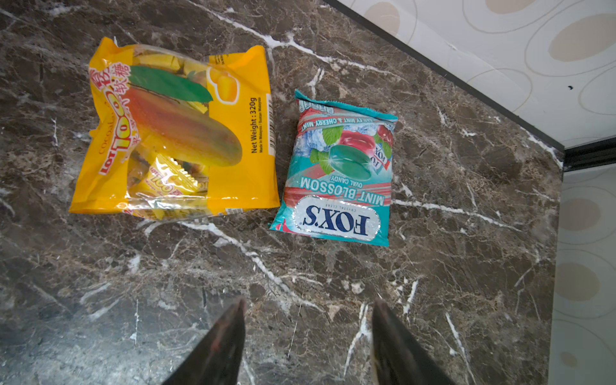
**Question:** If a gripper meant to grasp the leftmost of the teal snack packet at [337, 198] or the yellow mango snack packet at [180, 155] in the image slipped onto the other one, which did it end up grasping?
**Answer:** the teal snack packet

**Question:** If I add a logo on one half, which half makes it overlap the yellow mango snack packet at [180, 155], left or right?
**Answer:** left

